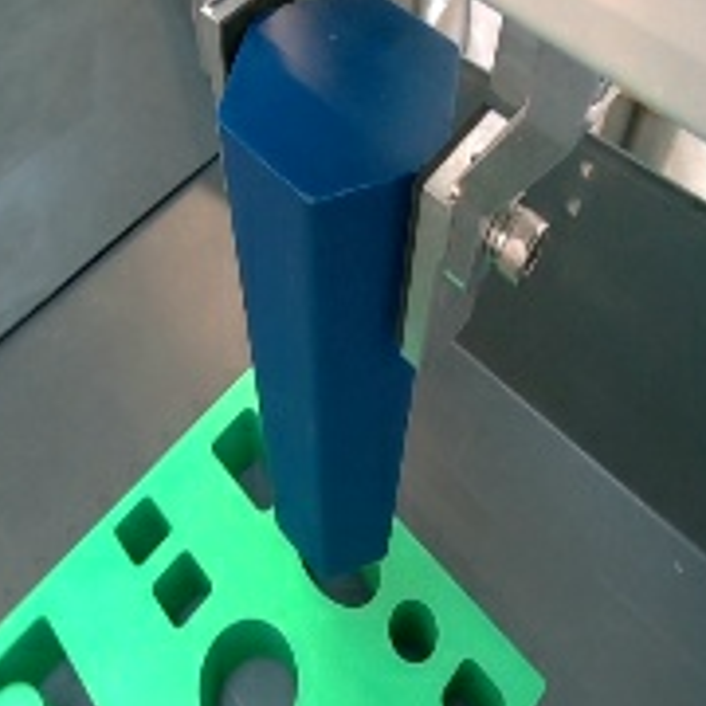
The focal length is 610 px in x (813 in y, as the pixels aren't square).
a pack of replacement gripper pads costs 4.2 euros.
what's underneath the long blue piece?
a green board with holes
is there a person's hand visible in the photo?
no, there's no hand in view.
Can you tell how far point (464, 331) is from the camera, in cm? Digits only.
48.3
Please report the distance between the lens and point (339, 17). [cm] Digits only.
13.8
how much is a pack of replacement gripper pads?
a pack costs 4.2 euros.
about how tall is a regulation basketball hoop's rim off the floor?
it's 10 feet high, or about 3.05 metres.
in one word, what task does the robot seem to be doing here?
insertion
